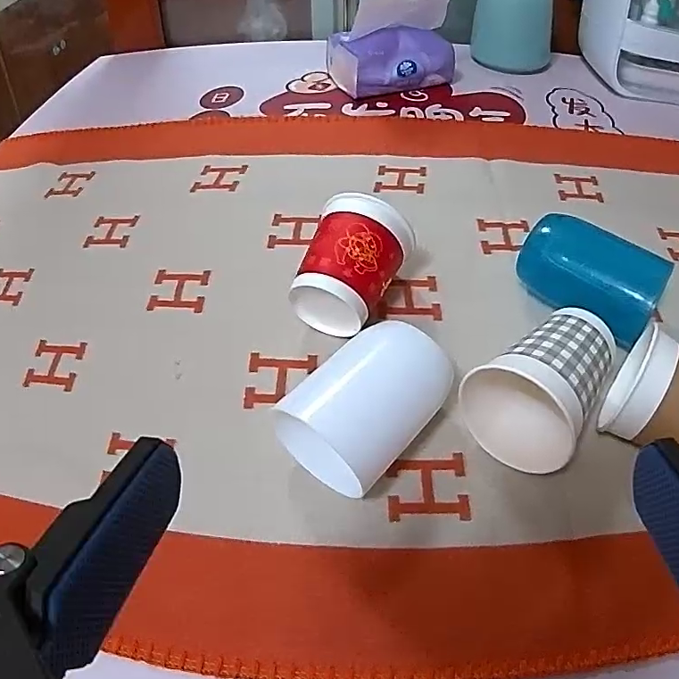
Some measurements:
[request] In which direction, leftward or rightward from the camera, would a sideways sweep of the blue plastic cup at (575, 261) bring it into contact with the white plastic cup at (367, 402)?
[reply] leftward
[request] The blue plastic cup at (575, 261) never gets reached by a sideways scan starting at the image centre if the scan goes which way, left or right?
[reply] left
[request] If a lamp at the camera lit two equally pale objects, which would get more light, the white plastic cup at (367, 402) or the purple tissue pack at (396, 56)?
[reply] the white plastic cup
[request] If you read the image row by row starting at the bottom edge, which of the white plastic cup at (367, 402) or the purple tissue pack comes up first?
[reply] the white plastic cup
